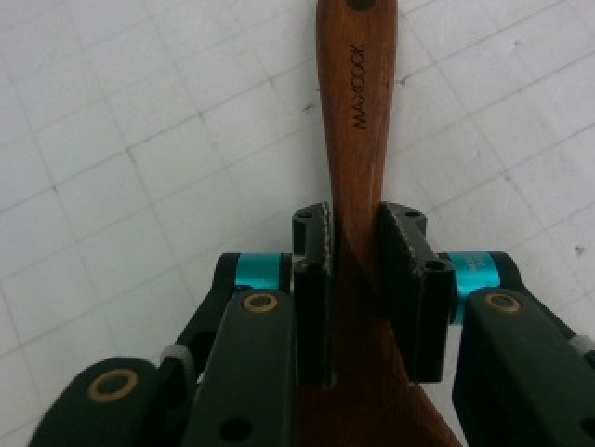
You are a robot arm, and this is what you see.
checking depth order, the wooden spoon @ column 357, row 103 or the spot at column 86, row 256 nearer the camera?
wooden spoon @ column 357, row 103
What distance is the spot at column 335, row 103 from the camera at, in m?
0.096
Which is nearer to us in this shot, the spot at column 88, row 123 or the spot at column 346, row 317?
spot at column 346, row 317
